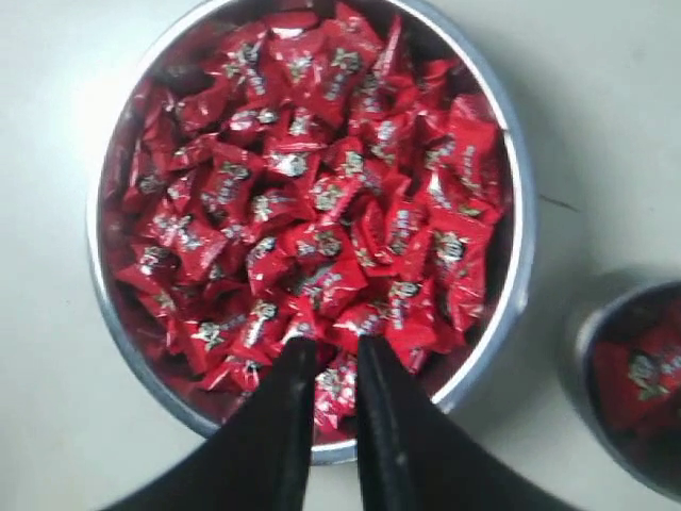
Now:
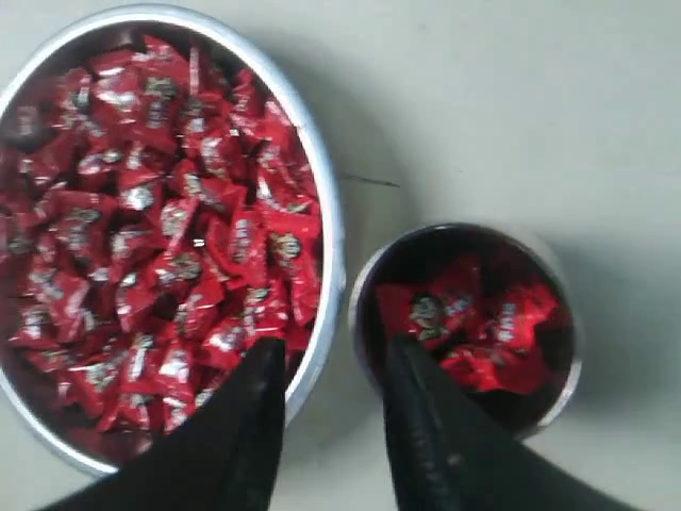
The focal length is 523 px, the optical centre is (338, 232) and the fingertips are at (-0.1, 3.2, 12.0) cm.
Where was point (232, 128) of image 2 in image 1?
[413, 116]
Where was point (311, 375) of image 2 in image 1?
[466, 383]
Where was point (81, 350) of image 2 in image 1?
[196, 304]
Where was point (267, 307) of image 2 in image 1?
[415, 303]
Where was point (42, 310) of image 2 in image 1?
[157, 253]
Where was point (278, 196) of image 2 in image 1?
[450, 195]
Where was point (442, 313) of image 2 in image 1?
[659, 371]
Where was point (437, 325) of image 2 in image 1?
[656, 384]
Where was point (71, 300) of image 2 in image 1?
[204, 252]
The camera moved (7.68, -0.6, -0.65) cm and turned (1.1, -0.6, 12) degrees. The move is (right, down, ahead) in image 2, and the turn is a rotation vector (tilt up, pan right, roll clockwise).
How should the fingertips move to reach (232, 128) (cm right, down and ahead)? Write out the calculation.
In image 1: (413, 116)
Lens distortion: small
With the camera's turn undone = (413, 116) rotated by (-1.1, 0.6, -12) degrees = (394, 113)
Disparity in x = 394 − 232 = 162 px
Pixels from centre = 394 − 338 = 56 px
Depth = (focal length × move right − pixels from centre × move ahead) / disparity = (523 × 7.68 − 56 × (-0.65)) / 162 = (4016.64 − (-36.4)) / 162 = 4053.04 / 162 = 25.0 cm
Right of the camera = (x − centre x) × depth / focal length = (232 − 338) × 25.0 / 523 = -5.1 cm
Down from the camera = (y − centre y) × depth / focal length = (128 − 232) × 25.0 / 523 = -5.0 cm
Offset = (right, down, depth) − fingertips = (-5.1, -5.0, 25.0) − (-0.1, 3.2, 12.0) = (-5.0, -8.2, 13.0) cm
Between the fingers? no
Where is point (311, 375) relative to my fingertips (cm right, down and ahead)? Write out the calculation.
In image 1: (466, 383)
Lens distortion: small
With the camera's turn undone = (466, 383) rotated by (-1.1, 0.6, -12) degrees = (502, 364)
Disparity in x = 502 − 311 = 191 px
Pixels from centre = 502 − 338 = 164 px
Depth = (focal length × move right − pixels from centre × move ahead) / disparity = (523 × 7.68 − 164 × (-0.65)) / 191 = (4016.64 − (-106.6)) / 191 = 4123.24 / 191 = 21.6 cm
Right of the camera = (x − centre x) × depth / focal length = (311 − 338) × 21.6 / 523 = -1.1 cm
Down from the camera = (y − centre y) × depth / focal length = (375 − 232) × 21.6 / 523 = 5.9 cm
Offset = (right, down, depth) − fingertips = (-1.1, 5.9, 21.6) − (-0.1, 3.2, 12.0) = (-1.0, 2.7, 9.6) cm
Between the fingers? no
